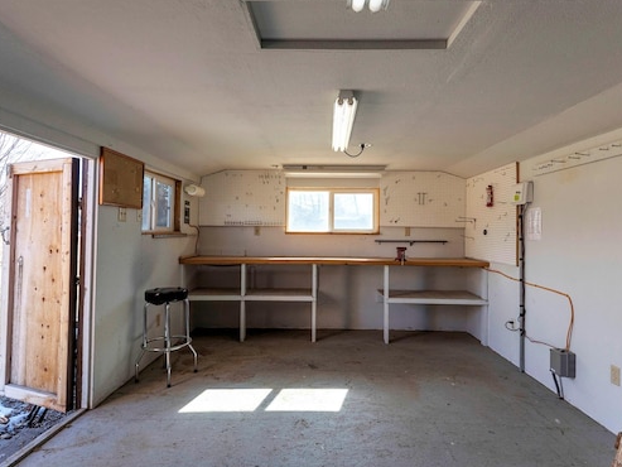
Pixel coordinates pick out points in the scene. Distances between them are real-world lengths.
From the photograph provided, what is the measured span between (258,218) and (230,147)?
4.94 feet

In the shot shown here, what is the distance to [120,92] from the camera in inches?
73.2

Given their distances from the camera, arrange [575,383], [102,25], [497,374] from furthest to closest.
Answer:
1. [497,374]
2. [575,383]
3. [102,25]

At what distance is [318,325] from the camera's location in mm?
4654

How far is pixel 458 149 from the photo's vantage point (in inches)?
127

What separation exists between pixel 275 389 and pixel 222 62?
2.55m

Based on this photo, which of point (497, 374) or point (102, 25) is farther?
point (497, 374)

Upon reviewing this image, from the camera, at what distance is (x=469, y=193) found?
438 cm

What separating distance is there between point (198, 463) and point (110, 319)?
4.62 ft

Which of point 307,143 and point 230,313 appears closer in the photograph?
point 307,143

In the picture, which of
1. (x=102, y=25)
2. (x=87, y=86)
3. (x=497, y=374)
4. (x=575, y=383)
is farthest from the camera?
(x=497, y=374)

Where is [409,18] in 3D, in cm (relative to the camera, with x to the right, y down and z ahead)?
(38, -83, 120)

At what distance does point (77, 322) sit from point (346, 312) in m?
3.15

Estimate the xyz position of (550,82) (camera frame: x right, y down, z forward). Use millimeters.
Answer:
(1262, -796, 1640)

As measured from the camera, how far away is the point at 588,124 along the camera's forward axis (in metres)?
2.14

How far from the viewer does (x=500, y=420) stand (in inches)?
93.6

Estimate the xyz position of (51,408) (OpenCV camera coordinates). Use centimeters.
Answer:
(-198, 132, 253)

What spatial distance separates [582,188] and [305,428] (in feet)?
9.06

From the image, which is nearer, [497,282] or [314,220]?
[497,282]

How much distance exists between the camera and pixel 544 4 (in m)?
1.06

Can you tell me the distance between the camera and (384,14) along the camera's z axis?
3.83 ft

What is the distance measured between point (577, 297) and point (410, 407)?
1.58 m

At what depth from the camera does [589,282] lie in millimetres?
2425
